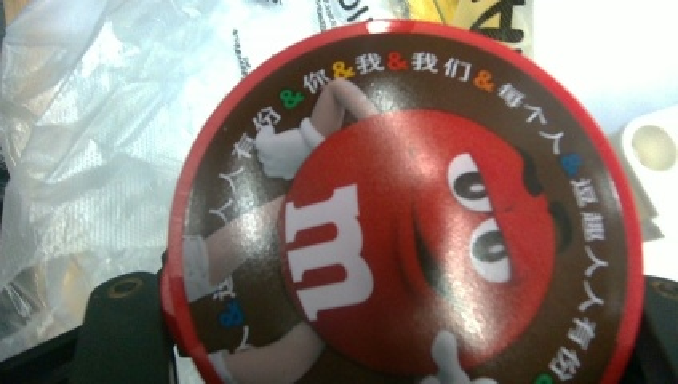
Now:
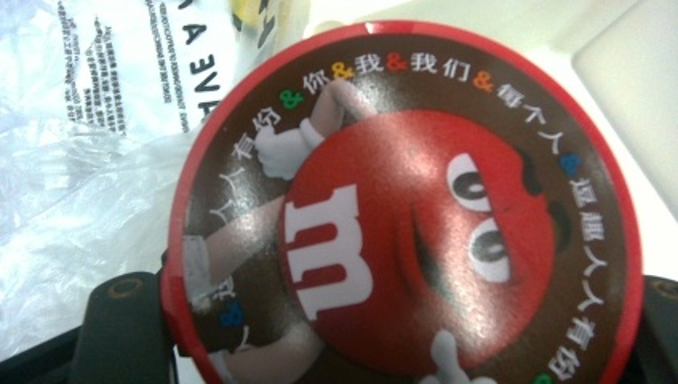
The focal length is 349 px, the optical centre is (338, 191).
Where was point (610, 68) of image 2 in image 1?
out of view
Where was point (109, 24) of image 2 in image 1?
hidden
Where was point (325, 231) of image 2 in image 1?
moved
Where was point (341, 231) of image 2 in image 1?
moved
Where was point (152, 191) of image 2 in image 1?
hidden
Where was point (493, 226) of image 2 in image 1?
moved
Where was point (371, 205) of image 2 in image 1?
moved
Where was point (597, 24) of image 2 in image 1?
out of view
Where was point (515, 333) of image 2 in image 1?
moved
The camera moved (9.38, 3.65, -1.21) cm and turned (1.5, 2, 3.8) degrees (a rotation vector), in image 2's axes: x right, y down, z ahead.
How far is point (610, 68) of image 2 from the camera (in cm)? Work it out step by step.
In image 1: out of view, so can't triangulate
Depth ≈ 20.4 cm
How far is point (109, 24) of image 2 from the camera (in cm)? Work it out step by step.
In image 1: hidden, so can't triangulate
Depth ≈ 20.2 cm
